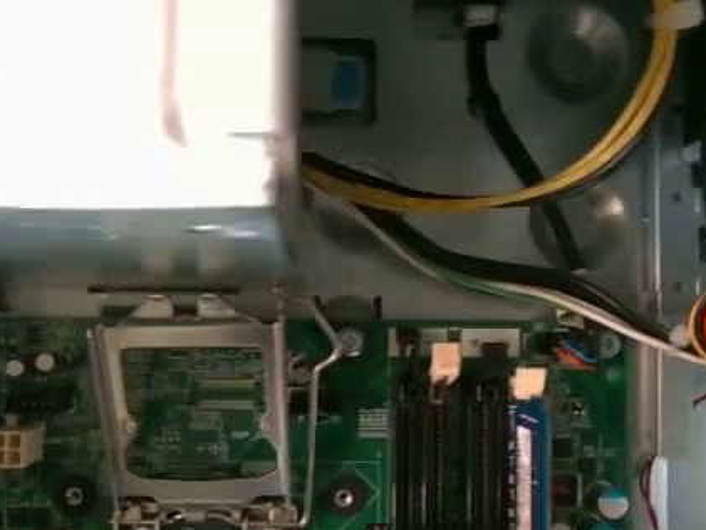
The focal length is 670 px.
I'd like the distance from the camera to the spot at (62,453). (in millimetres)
178 mm
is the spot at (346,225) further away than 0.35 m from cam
no
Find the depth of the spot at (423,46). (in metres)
0.204 m
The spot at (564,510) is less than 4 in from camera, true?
no
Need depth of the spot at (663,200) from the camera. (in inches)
7.9 in
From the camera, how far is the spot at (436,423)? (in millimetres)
181 mm
